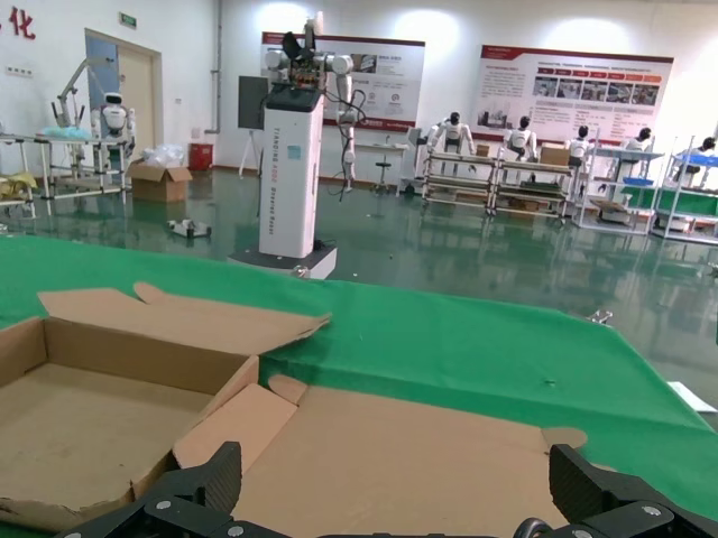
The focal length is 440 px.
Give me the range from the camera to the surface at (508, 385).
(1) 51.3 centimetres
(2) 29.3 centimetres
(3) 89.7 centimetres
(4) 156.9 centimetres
1
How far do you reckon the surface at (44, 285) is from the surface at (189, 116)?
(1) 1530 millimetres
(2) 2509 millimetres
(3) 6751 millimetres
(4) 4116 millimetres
3
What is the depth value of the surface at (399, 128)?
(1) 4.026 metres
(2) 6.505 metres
2
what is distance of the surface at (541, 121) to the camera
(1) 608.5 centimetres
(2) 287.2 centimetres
1
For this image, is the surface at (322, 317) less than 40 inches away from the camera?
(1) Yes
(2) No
1
